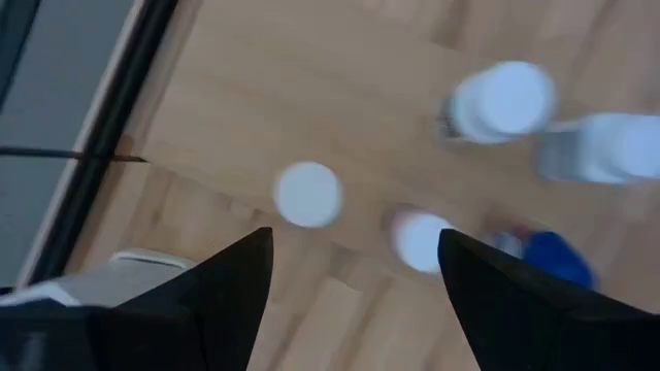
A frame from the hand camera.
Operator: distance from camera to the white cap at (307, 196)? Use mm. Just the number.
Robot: 226
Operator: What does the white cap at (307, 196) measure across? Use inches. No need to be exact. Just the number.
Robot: 2
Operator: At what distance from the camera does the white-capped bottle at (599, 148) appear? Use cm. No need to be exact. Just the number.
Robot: 22
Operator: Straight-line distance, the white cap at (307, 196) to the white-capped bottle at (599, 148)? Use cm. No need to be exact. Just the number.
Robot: 20
